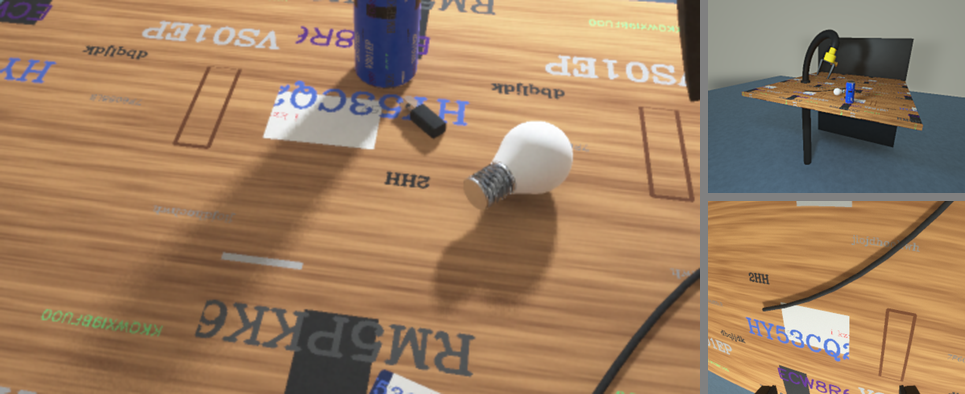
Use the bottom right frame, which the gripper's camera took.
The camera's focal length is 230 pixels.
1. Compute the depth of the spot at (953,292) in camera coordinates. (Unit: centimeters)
19.1 centimeters
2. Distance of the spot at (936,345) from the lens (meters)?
0.220 meters
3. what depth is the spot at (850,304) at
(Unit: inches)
9.5 inches
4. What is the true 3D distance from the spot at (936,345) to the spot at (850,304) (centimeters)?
9.9 centimeters
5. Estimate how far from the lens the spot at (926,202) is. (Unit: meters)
0.169 meters
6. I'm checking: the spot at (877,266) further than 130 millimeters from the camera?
yep
